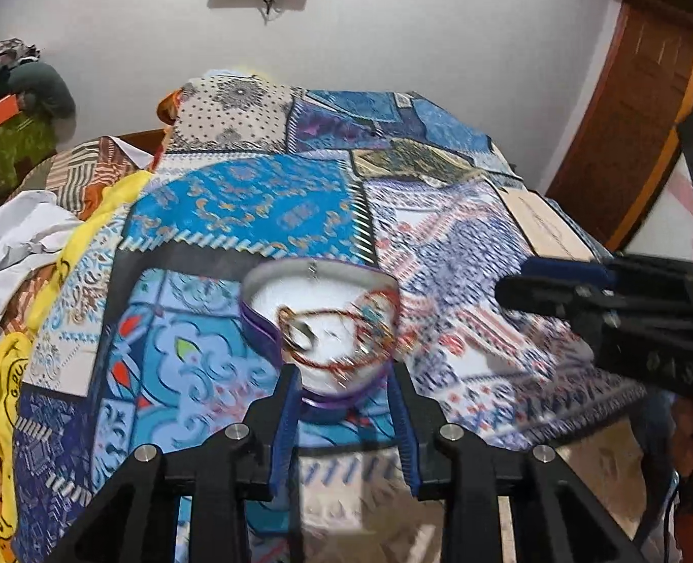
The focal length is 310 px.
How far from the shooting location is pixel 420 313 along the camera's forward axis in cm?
21.7

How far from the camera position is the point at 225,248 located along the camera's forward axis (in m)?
0.224

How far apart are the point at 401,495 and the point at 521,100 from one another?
6.770 feet

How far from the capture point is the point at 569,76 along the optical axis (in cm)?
129.5

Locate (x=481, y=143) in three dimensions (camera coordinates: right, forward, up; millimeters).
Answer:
(350, 704, 361)

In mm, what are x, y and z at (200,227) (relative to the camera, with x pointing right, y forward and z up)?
(-117, 229, 44)

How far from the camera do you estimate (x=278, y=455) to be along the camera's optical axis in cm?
7.1

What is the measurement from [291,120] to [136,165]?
509mm

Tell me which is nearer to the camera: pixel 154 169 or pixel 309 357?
pixel 309 357

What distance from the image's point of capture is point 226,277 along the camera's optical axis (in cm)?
21.2

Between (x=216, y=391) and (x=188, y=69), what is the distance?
1.450 m

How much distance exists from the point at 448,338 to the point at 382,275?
6.0cm

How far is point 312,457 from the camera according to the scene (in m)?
0.140

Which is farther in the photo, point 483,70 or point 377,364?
point 483,70

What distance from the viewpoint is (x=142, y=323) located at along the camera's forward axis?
0.561ft

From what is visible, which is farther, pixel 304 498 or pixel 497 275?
pixel 497 275

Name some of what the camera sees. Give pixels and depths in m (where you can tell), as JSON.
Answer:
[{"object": "floor", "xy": [395, 552], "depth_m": 0.094}, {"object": "wooden door", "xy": [633, 120]}, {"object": "patchwork bedspread", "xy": [253, 211], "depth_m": 0.270}, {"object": "round purple-rimmed tin", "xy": [263, 323], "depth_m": 0.160}]

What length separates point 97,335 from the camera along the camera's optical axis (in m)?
0.180
